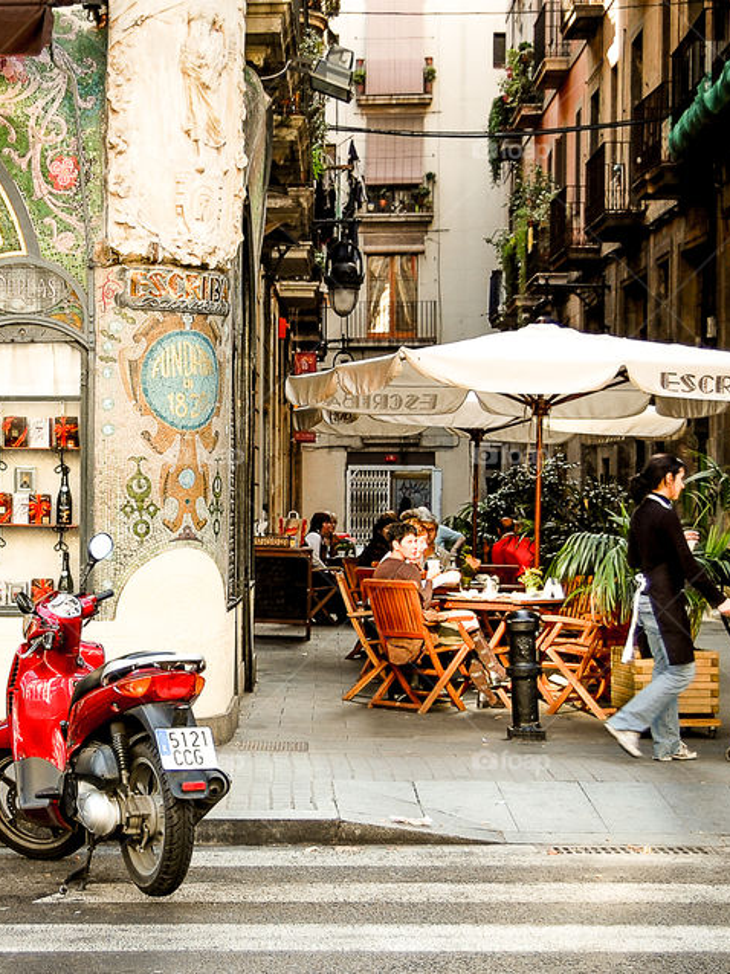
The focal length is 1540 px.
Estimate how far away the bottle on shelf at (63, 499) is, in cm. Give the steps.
Edges: (63, 462), (63, 528)
Physical span ~ 42.3 cm
Apparent span = 528 - 462 = 66 px
Distance = focal length * physical span / apparent span = 1540 * 42.3 / 66 = 987.0 cm
